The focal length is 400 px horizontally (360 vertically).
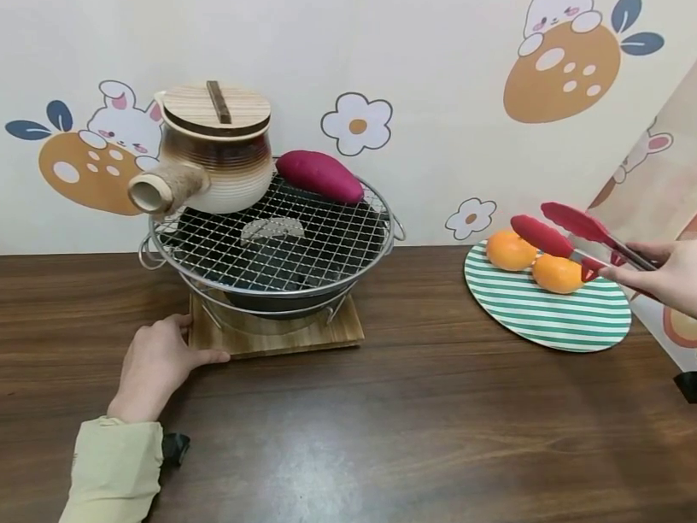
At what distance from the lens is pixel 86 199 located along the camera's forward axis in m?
0.48

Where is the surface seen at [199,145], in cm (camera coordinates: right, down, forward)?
(-14.2, -12.2, 36.9)

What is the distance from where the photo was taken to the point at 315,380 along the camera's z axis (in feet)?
1.57

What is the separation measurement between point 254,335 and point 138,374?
148mm

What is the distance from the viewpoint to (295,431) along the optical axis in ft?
1.42

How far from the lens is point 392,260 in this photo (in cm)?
65.6

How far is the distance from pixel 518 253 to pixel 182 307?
1.670ft

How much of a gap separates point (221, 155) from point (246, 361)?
0.885ft

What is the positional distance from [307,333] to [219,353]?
109 mm

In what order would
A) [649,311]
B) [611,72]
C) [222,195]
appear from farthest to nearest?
[649,311], [611,72], [222,195]

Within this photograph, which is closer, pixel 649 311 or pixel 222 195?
pixel 222 195

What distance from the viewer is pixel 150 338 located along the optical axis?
395 mm

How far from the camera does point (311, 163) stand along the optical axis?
444mm

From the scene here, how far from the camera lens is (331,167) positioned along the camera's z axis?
0.44m

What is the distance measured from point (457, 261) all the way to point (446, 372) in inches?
9.24

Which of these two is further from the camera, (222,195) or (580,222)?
(580,222)

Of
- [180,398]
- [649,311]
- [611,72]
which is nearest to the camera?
[180,398]

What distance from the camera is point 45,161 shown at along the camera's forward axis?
443 mm

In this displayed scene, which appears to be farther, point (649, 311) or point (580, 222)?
point (649, 311)

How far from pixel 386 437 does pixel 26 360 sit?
42.4 centimetres

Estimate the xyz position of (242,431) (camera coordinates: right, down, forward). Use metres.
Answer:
(-0.115, 0.204, 0.423)

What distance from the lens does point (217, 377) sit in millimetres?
460

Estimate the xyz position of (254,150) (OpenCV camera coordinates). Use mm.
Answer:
(-94, -124, 395)
